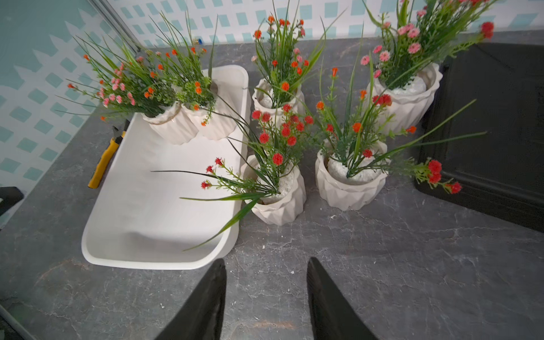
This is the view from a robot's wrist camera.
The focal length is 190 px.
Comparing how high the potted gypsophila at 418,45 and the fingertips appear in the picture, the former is higher.
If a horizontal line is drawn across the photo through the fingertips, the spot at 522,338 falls below it.
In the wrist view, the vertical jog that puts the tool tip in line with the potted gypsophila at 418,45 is 4.1 inches up.
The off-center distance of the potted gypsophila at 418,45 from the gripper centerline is 6.2 inches to the right.
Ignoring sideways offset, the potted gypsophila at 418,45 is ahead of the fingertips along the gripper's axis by 6.8 inches.
